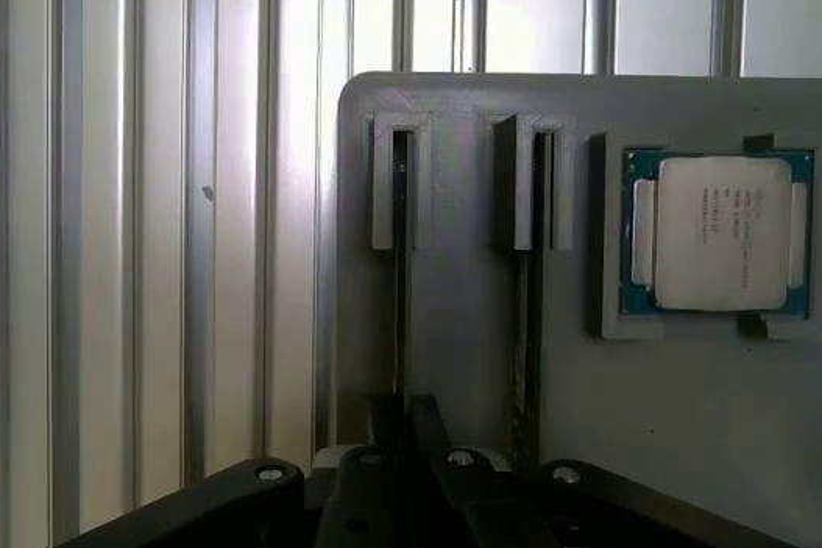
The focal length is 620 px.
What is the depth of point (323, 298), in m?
0.187
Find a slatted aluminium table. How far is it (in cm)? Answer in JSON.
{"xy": [91, 238], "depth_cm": 18.5}
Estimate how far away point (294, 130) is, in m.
0.185
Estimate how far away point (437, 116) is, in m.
0.175
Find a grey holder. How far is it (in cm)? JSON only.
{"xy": [464, 361], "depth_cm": 17.8}
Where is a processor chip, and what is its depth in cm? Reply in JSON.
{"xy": [724, 231], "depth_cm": 16.5}
